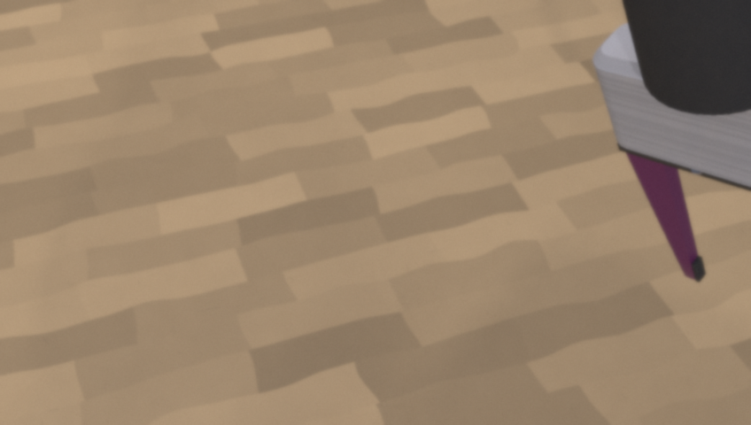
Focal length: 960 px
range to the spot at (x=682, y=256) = 0.51m
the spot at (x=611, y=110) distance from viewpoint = 0.43m
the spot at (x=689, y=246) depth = 0.50m
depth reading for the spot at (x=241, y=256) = 0.69m
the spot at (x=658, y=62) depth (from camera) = 0.36m
